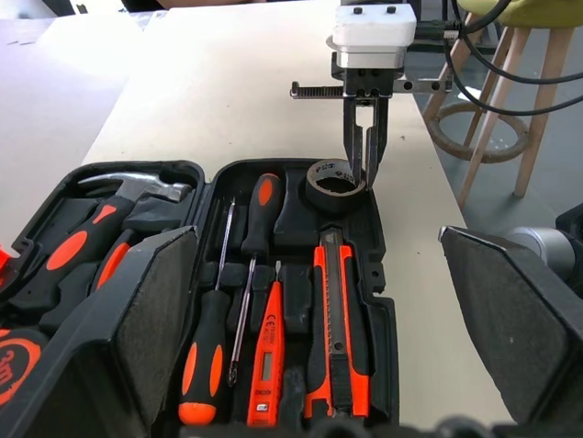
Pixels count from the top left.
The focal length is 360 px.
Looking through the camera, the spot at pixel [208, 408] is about 20.0 centimeters away.
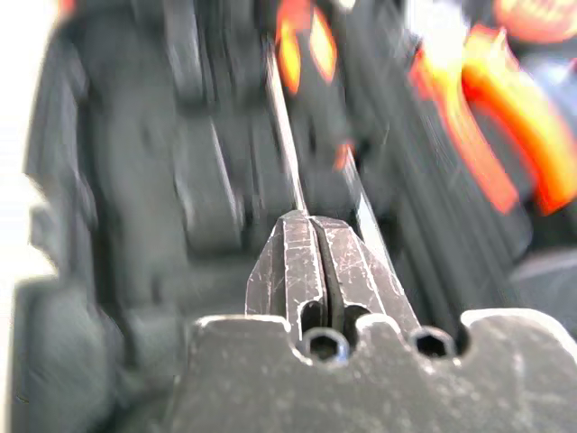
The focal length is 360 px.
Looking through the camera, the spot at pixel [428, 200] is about 15.8 centimeters away.
